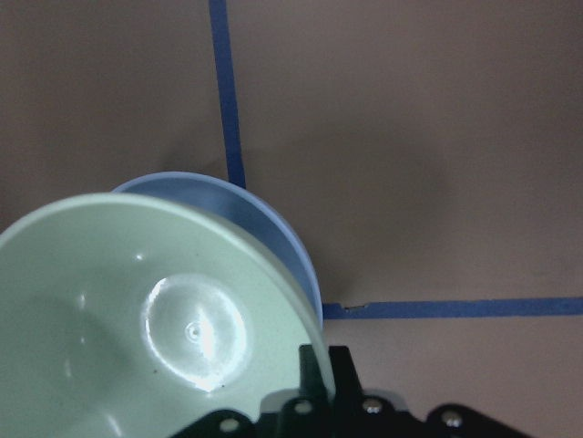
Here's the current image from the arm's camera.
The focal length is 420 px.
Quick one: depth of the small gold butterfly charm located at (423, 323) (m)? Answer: The camera can't see the small gold butterfly charm from here.
How much farther into the scene does pixel (204, 137) lie than pixel (143, 263) (m)? Answer: 0.071 meters
